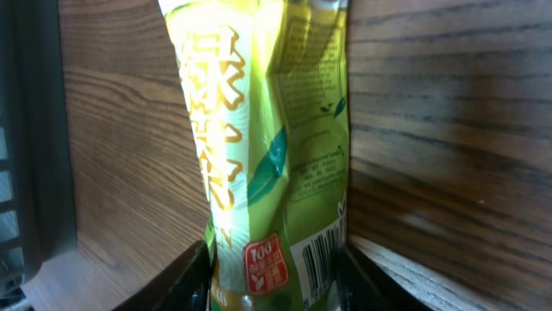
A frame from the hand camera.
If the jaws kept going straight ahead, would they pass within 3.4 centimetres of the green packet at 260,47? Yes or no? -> No.
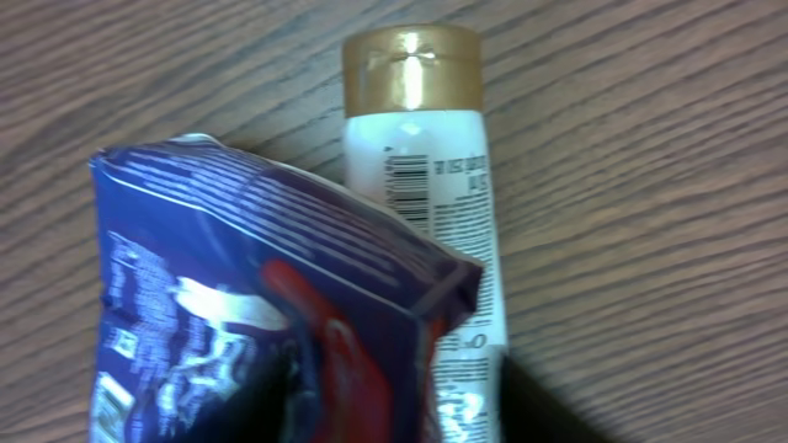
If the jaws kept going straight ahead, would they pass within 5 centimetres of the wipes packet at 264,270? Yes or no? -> Yes.
